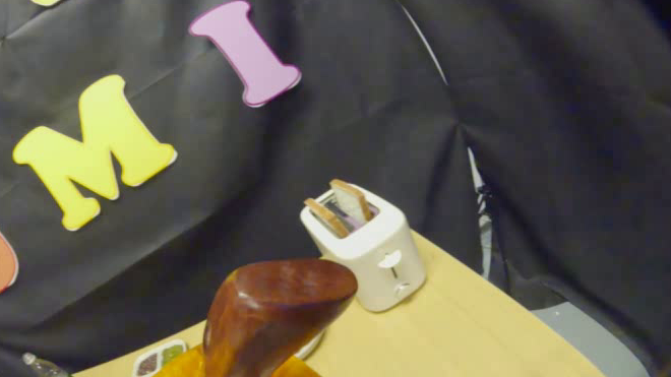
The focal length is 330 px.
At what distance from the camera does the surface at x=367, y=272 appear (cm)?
46.2 centimeters.
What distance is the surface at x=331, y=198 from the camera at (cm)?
61.5 centimeters.
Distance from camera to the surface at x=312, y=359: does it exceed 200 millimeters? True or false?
True.
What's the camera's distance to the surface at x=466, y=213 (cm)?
107.6 centimeters.
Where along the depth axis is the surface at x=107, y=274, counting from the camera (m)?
0.631 meters.
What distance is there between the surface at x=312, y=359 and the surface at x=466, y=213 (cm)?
81.0 centimeters.
